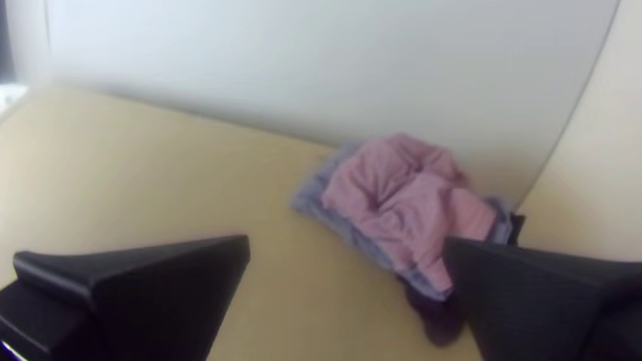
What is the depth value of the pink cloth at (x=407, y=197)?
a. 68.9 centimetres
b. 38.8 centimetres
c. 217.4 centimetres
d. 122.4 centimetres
b
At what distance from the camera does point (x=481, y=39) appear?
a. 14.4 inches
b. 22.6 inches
b
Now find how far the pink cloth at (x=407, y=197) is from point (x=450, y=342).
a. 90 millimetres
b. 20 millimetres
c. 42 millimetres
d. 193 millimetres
d
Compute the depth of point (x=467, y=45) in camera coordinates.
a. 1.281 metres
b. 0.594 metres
b
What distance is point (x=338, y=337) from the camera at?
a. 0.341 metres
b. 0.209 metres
a
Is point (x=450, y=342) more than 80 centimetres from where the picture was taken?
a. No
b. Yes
a
